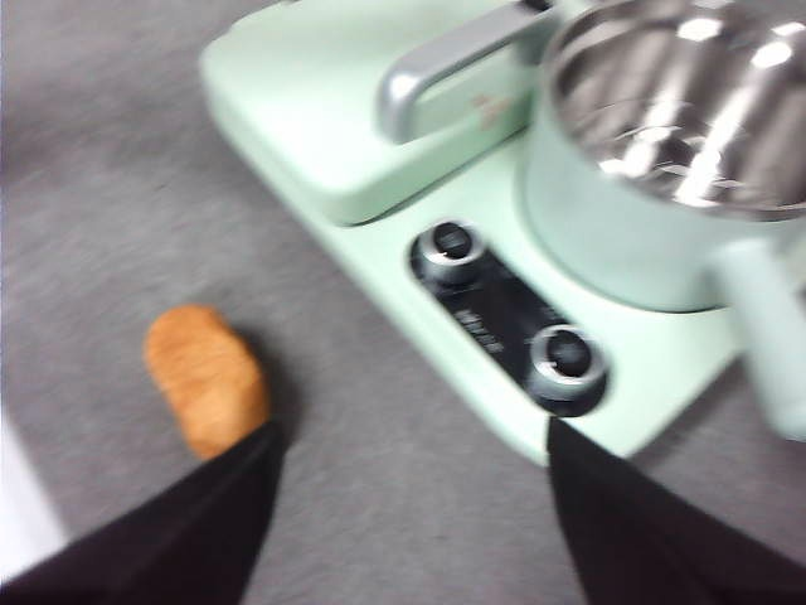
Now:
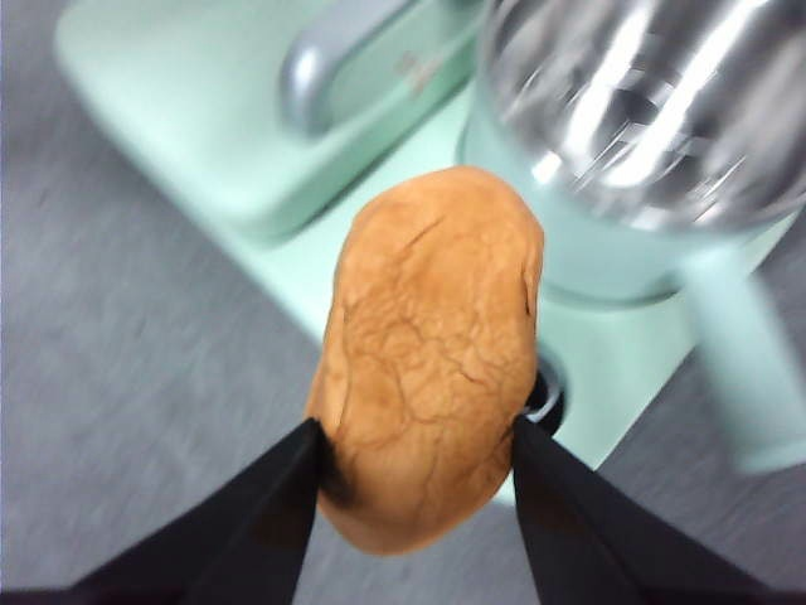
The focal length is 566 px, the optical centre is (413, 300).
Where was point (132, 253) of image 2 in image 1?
[231, 234]
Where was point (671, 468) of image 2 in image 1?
[706, 486]
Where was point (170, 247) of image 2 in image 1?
[263, 233]
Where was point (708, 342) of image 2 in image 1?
[744, 318]
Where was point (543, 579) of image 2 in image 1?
on the gripper
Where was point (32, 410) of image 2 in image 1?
[120, 346]
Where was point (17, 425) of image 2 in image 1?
[104, 357]
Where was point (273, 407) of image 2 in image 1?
[331, 374]
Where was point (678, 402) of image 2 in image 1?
[716, 426]
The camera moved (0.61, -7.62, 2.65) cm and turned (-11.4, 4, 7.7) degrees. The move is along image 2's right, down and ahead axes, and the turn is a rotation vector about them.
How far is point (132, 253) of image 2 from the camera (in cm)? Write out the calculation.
Same point in image 1: (231, 234)
Lens distortion: small
Without the rotation = (231, 234) rotated by (11.4, -4, -7.7) degrees = (162, 143)
Parallax in y = 143 - 253 = -110 px
Pixels from centre = 143 - 300 = -157 px
Depth = (focal length * move down - pixels from centre * move ahead) / parallax = (566 * (-7.62) - (-157) * 2.65) / (-110) = (-4312.92 - (-416.05)) / (-110) = -3896.87 / (-110) = 35.4 cm
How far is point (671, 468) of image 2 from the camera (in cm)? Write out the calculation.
Same point in image 1: (706, 486)
Lens distortion: small
Without the rotation = (706, 486) rotated by (11.4, -4, -7.7) degrees = (661, 329)
Parallax in y = 329 - 468 = -139 px
Pixels from centre = 329 - 300 = 29 px
Depth = (focal length * move down - pixels from centre * move ahead) / parallax = (566 * (-7.62) - 29 * 2.65) / (-139) = (-4312.92 - 76.85) / (-139) = -4389.77 / (-139) = 31.6 cm
